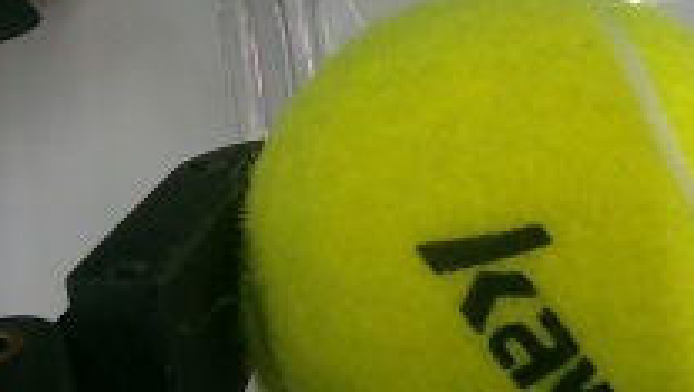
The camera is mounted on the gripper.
How far does the camera sit from pixel (236, 343)? Give it in cm.
8.8
Estimate depth: the yellow felt near (534, 283). Give it in cm.
6.1
In this picture, how far from the camera is pixel (48, 1)? Give it in cm.
24.8
Is pixel (507, 256) out past 3 cm from the camera?
Yes.
Along the viewing direction, how far away is pixel (11, 145)? Give it in cm.
23.8
Please determine how far apart pixel (48, 1) and the yellow felt near (534, 283) are. Give it in cm.
22.7
Pixel (139, 152) to pixel (507, 256), how far? Give it in cm.
18.3
How far from the camera would you say pixel (186, 98) is? Give it in cm.
22.8
